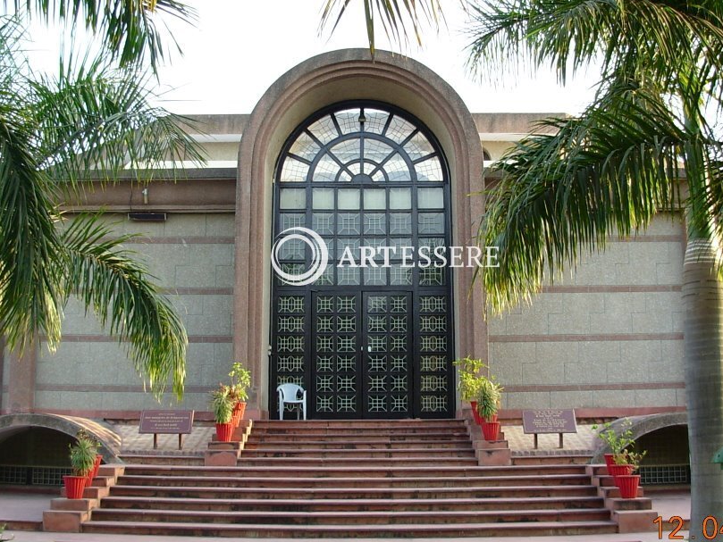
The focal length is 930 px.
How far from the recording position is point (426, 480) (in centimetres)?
1339

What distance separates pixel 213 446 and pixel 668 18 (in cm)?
968

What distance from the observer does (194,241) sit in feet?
58.3

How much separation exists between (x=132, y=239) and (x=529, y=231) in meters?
11.8

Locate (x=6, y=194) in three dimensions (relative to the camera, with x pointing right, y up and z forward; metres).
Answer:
(-2.74, 0.59, 7.24)

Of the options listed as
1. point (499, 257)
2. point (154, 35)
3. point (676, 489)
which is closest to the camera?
point (154, 35)

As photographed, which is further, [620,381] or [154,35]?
[620,381]

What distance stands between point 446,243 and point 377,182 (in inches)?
70.9

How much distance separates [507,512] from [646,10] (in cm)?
713

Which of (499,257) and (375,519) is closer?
(499,257)

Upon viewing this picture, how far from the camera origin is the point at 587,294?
56.8 feet

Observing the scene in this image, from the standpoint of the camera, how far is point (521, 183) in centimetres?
800

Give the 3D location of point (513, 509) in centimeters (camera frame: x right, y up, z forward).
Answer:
(205, -321, 1252)

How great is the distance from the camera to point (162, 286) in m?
17.5

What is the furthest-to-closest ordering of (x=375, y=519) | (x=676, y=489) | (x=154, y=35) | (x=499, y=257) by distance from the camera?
(x=676, y=489)
(x=375, y=519)
(x=499, y=257)
(x=154, y=35)

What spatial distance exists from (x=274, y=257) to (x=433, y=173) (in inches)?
138

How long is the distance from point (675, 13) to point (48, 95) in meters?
6.07

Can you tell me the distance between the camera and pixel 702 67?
7806 mm

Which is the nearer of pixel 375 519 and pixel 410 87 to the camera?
pixel 375 519

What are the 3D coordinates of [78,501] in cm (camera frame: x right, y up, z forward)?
(-377, -307, 1252)

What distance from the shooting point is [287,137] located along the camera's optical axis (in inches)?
719

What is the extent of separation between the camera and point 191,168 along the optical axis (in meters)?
18.3

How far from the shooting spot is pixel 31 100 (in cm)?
936
